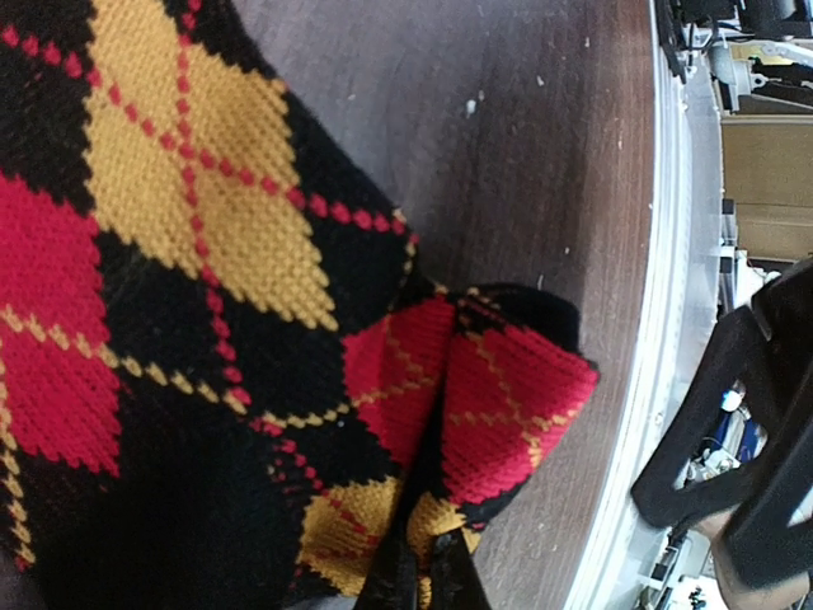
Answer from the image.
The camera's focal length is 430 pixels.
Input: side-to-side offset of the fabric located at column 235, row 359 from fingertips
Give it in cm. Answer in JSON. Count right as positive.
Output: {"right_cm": -2.7}
